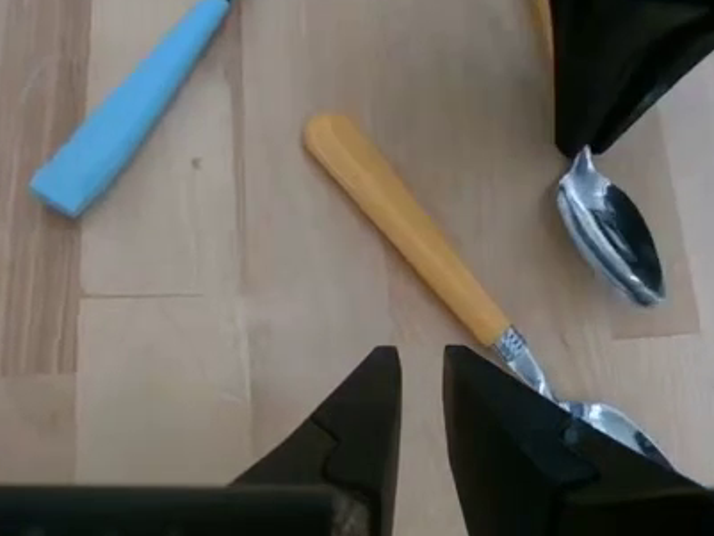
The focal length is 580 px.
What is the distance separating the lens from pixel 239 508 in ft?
0.11

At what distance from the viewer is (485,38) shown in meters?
0.23

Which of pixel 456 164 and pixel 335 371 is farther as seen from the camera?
pixel 456 164

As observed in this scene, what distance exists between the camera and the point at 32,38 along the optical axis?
0.17m

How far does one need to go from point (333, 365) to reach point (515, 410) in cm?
10.8

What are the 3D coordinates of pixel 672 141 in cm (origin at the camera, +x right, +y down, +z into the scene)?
(14.2, -5.7, 25.7)

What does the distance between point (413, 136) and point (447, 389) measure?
13.0cm

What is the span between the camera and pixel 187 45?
0.18 meters

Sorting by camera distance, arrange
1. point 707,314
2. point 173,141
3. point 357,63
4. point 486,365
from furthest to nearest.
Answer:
1. point 707,314
2. point 357,63
3. point 173,141
4. point 486,365

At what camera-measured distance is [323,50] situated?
0.676 feet

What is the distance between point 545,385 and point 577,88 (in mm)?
107

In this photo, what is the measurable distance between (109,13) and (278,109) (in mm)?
60

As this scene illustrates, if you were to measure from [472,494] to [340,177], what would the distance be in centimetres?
12.4

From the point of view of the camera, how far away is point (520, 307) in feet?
0.69

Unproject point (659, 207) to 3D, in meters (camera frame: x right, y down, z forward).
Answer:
(0.130, -0.026, 0.245)

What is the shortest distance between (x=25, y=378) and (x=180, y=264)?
5.0 centimetres

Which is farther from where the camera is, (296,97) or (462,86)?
(462,86)

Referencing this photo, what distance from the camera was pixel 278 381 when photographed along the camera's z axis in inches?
6.82

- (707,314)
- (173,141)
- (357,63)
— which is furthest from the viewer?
(707,314)

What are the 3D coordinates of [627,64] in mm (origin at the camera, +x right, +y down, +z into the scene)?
(94, -70, 197)

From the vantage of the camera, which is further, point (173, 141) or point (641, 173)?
point (641, 173)

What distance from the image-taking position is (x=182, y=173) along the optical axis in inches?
7.01

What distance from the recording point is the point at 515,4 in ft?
0.80
